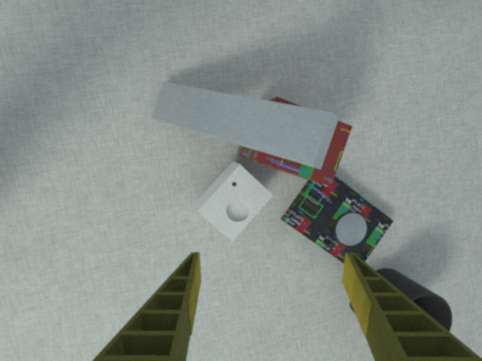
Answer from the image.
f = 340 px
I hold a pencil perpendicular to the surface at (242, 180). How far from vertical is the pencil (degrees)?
around 0 degrees
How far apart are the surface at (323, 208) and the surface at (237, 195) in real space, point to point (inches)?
around 5.3 inches
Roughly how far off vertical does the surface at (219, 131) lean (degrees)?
around 42 degrees
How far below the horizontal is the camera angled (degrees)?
around 78 degrees
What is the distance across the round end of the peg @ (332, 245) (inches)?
around 0.3 inches
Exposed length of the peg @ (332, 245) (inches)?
around 0.8 inches
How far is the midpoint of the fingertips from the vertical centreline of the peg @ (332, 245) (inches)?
around 6.6 inches
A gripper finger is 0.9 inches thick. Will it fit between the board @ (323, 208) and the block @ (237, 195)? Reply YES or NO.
YES
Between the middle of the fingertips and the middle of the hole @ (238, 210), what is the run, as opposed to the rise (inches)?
around 1.0 inches
